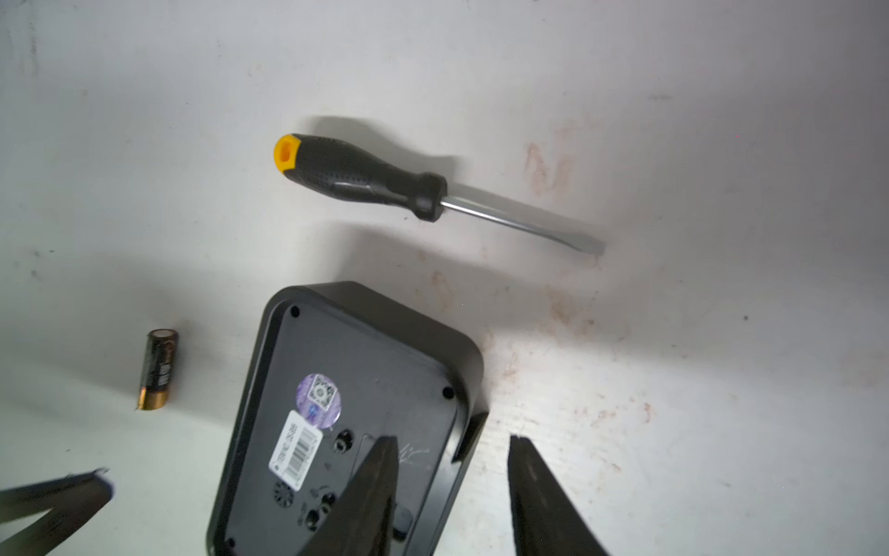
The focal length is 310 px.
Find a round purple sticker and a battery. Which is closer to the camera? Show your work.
Round purple sticker: pixel (319, 404), depth ≈ 13.8 cm
Battery: pixel (162, 338), depth ≈ 19.5 cm
Compare the depths: 13.8 < 19.5
Answer: round purple sticker
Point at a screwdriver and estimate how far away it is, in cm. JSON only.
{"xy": [322, 163], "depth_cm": 14.3}
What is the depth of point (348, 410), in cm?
13.4
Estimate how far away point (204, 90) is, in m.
0.191
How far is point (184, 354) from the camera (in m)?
0.207
